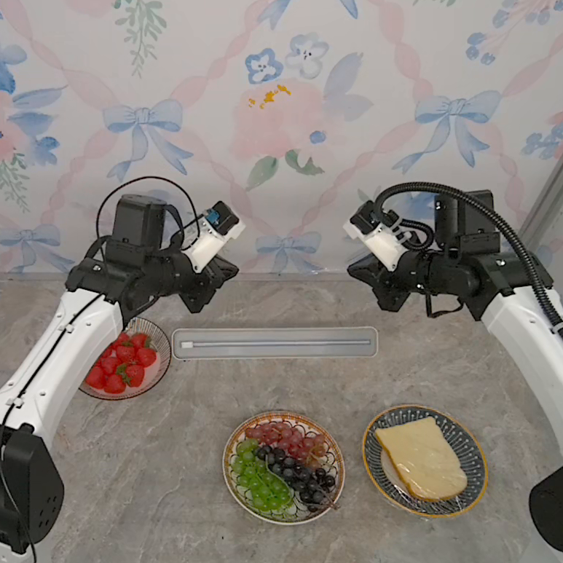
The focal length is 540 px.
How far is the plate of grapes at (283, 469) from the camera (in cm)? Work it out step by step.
Endpoints: (221, 469), (345, 469)
Physical size ≈ 21.0 cm
Size in pixels = 345 - 221 = 124 px
Depth = focal length * physical size / size in pixels = 540 * 21.0 / 124 = 91.5 cm
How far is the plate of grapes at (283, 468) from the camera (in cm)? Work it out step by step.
Endpoints: (283, 411), (283, 526)
Physical size ≈ 19.7 cm
Size in pixels = 526 - 411 = 115 px
Depth = focal length * physical size / size in pixels = 540 * 19.7 / 115 = 92.5 cm
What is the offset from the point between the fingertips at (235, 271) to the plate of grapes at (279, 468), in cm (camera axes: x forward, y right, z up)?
7.1, 7.5, -31.7
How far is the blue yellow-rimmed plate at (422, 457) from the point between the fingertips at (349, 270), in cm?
34.8
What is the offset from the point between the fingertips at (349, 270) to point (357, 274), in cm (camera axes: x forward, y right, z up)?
-1.3, 0.8, -0.7
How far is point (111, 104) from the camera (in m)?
0.962
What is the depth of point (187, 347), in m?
0.930
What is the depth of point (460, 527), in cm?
88.2
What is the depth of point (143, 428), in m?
0.996
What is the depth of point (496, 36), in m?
0.874
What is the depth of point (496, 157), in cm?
104.1
